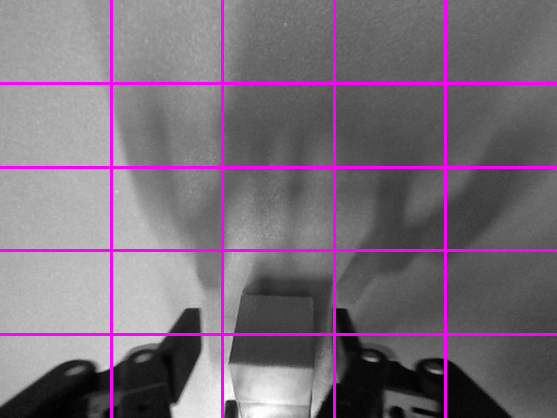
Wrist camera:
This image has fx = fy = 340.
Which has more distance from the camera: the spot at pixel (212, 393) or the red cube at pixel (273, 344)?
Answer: spot at pixel (212, 393)
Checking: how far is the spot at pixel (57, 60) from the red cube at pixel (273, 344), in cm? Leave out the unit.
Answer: 11.9
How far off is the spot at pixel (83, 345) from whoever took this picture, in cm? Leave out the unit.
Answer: 18.7
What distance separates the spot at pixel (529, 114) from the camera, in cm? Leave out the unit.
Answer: 10.1
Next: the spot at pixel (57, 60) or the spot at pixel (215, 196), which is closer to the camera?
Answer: spot at pixel (57, 60)
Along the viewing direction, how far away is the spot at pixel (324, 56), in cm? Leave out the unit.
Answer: 9.3
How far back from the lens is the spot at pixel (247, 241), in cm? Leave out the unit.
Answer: 13.6
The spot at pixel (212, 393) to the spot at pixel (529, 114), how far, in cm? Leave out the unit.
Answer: 22.2
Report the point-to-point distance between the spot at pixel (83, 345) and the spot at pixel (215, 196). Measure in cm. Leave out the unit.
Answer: 13.5
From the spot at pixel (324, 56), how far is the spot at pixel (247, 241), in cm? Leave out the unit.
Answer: 7.4
